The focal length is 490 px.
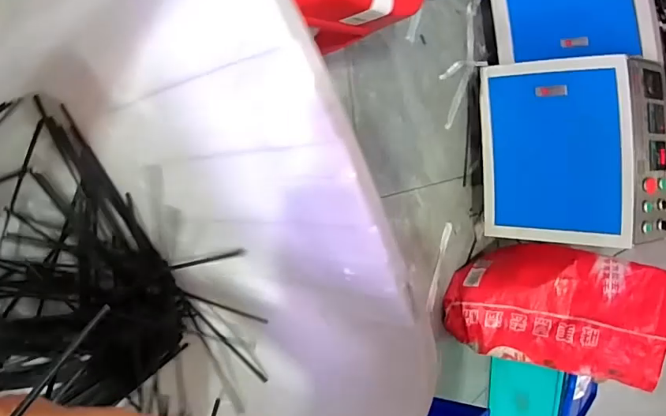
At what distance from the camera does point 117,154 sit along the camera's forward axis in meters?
0.56

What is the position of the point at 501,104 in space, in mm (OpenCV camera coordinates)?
(432, -262, 1165)

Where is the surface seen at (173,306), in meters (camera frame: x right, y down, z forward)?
(-0.229, 0.143, 0.665)

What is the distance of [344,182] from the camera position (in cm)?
38.2

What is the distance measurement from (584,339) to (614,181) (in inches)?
15.96

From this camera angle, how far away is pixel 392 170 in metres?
1.15

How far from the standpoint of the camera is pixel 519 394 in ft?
4.91

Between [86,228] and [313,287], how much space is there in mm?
336

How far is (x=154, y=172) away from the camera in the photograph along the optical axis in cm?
54.1

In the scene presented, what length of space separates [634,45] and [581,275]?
0.62 metres

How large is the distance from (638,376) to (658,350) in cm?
8.6

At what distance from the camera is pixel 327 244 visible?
0.44 meters

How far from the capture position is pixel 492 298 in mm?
1253

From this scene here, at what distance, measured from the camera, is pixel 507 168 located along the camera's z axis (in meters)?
1.19

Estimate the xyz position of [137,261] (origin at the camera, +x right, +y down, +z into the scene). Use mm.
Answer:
(-275, 76, 645)

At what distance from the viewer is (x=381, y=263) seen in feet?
1.35
